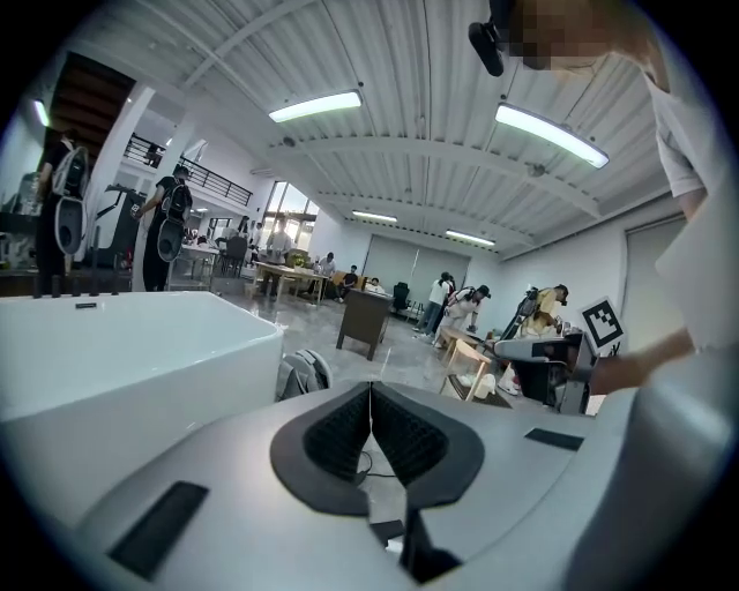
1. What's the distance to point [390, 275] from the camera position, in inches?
186.6 inches
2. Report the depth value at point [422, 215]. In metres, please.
3.887 metres
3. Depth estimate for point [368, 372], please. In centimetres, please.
171.0 centimetres
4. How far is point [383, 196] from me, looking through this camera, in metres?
3.765 metres
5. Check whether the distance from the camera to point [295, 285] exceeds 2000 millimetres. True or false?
True
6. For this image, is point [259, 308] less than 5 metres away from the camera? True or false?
True
